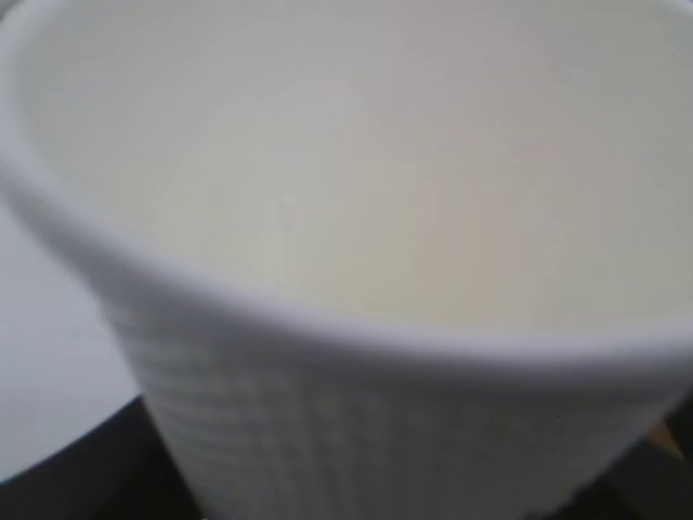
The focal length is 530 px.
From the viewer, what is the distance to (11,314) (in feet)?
1.224

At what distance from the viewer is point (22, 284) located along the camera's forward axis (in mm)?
413

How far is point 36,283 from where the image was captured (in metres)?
0.415

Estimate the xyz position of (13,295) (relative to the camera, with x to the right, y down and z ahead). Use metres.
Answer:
(-0.244, 0.039, 0.394)

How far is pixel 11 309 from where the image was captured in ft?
1.239

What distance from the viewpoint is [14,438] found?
29.7 cm

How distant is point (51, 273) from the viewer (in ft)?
1.406

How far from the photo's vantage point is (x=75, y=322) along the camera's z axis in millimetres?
382

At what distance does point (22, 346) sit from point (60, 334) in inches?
0.98

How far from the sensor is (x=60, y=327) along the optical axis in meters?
0.375

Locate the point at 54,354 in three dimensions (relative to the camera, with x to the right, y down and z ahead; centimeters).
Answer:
(-19.1, 7.4, 35.3)

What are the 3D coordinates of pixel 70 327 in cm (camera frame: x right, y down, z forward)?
(-19.3, 6.0, 37.6)

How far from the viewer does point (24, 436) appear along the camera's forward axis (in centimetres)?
29.9
